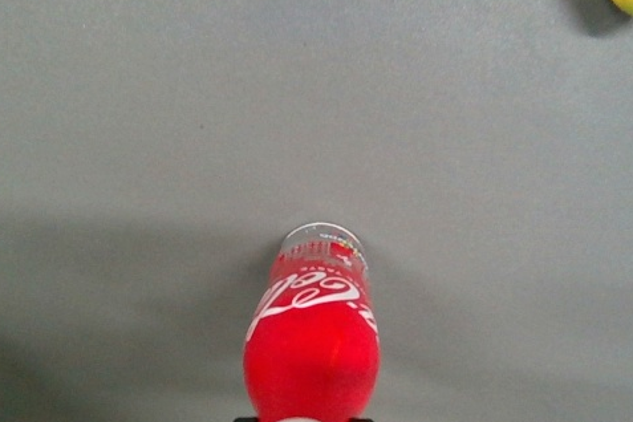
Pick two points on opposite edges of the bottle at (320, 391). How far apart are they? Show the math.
Real span ≈ 4.3 cm
Opposite edges: (248, 391), (370, 391)
Span in pixels = 370 - 248 = 122 px
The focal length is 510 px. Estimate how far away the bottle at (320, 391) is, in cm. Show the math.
Depth = focal length · real span / span in pixels = 510 · 4.3 / 122 = 18.0 cm
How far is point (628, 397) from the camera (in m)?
0.332
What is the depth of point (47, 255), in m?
0.290
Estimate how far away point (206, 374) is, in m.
0.319
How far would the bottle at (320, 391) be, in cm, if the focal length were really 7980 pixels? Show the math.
Depth = focal length · real span / span in pixels = 7980 · 4.3 / 122 = 281.3 cm
